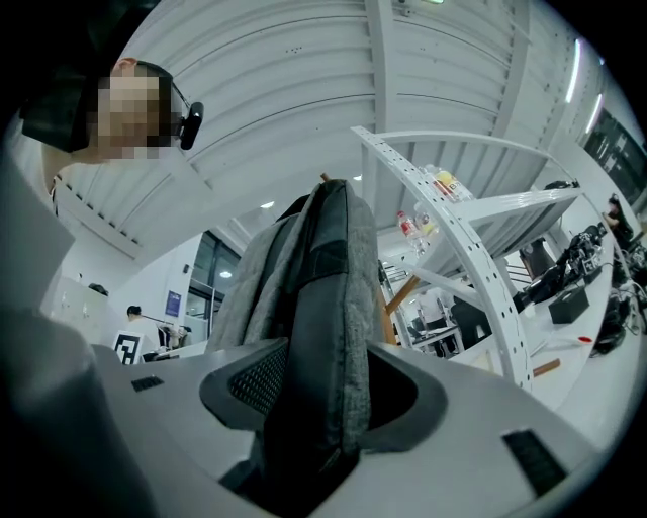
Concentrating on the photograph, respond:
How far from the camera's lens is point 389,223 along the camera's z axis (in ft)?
2.98

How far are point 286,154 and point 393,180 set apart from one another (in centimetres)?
110.5

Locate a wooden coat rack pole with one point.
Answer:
(388,325)

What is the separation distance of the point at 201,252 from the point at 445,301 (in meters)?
5.71

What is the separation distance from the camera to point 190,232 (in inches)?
55.99

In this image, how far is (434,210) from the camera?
9.69 inches

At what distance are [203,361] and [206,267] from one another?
4.40 metres

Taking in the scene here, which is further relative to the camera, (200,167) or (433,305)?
(433,305)

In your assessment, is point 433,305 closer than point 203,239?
Yes

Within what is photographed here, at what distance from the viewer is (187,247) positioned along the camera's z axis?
245.8 centimetres

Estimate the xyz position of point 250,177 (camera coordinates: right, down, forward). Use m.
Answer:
(-0.738, -0.815, 1.345)

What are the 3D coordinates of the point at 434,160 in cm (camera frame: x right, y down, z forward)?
(50.1, -44.8, 53.6)

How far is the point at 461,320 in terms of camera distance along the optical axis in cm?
135.7

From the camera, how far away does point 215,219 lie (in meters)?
1.39

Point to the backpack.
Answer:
[325, 273]

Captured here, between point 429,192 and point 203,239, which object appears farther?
point 203,239

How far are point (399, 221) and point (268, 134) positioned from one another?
1313mm

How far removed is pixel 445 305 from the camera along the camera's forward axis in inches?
103.80

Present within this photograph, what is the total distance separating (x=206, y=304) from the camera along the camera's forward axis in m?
3.24
